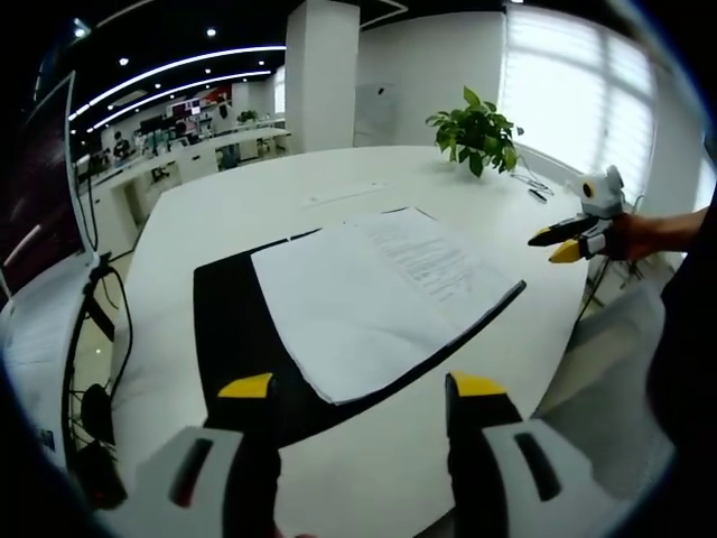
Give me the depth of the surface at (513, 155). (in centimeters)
The depth is 75 cm.
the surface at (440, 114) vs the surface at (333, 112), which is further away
The surface at (333, 112), I'd say.
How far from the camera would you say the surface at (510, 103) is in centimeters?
Around 161 cm.
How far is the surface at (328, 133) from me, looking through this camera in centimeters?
It's about 265 cm away.
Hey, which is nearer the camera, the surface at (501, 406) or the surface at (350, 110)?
The surface at (501, 406) is nearer the lens.
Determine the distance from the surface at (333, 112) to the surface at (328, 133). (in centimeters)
30 cm
